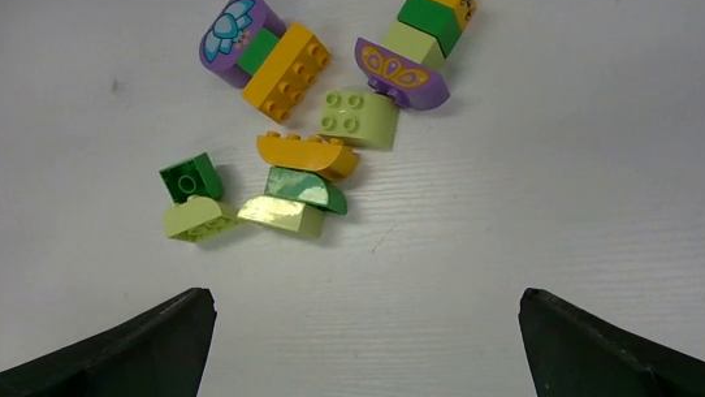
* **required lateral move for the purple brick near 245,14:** left
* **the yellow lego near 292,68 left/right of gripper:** left
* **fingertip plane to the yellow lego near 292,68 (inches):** 8.8
